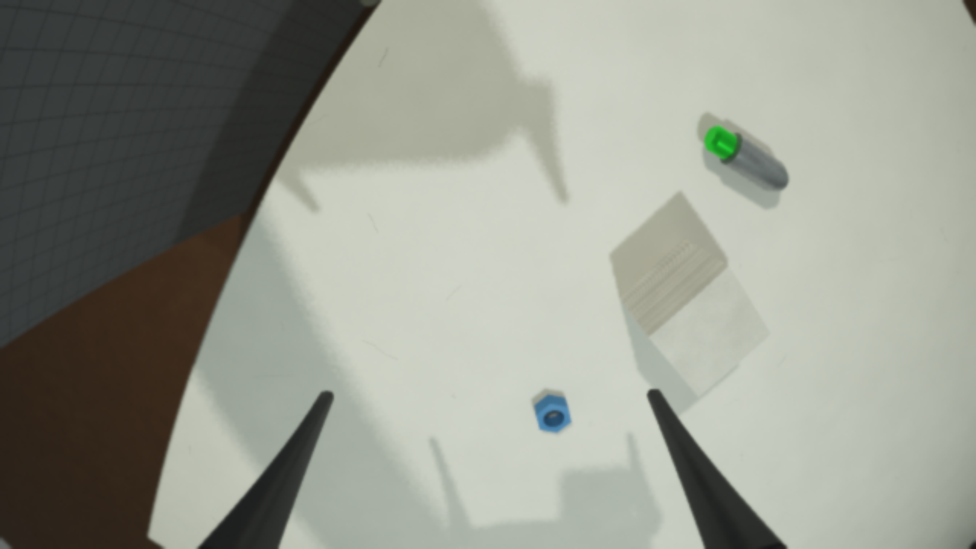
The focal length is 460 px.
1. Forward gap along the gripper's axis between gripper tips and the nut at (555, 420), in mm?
86 mm or so.
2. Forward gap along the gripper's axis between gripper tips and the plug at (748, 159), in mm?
82 mm or so.
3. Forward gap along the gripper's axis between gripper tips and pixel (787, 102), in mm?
103 mm or so.
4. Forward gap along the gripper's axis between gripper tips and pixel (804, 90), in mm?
103 mm or so.
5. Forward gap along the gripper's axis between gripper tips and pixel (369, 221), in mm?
94 mm or so.
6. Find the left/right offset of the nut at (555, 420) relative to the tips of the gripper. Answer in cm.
Approximately 3.9 cm right.
